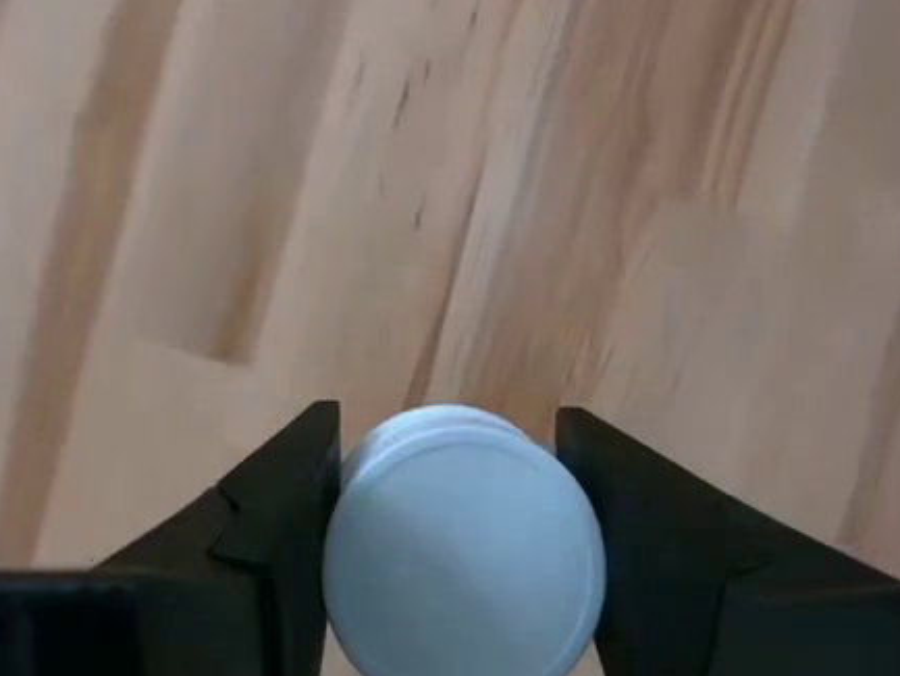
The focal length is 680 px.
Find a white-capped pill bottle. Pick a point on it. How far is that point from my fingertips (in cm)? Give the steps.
Where the fingertips would meet: at (460, 444), depth: about 11.0 cm
White-capped pill bottle: at (466, 552), depth: about 8.3 cm
Ahead = object depth - fingertip depth = 8.3 - 11.0 = -2.7 cm
Right of the fingertips: about -0.2 cm
Down from the fingertips: about 0.9 cm
Distance = sqrt(ahead^2 + right^2 + down^2) = sqrt((-2.7)^2 + (-0.2)^2 + 0.9^2) = 2.9 cm
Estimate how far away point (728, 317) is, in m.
0.18
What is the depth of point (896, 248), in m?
0.19
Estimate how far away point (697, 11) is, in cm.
18.6
